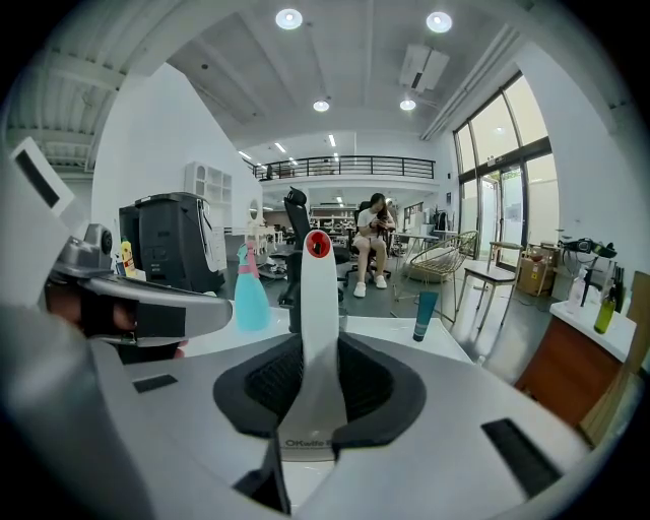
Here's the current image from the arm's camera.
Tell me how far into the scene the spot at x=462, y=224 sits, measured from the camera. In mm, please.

around 3464 millimetres

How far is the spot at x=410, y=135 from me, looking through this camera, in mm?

around 4097 millimetres

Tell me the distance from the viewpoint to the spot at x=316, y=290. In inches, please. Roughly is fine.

around 4 inches

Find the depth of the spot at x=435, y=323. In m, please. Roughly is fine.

around 0.31 metres

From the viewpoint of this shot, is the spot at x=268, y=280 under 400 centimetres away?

yes

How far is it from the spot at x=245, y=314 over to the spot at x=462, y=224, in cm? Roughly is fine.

around 534 centimetres

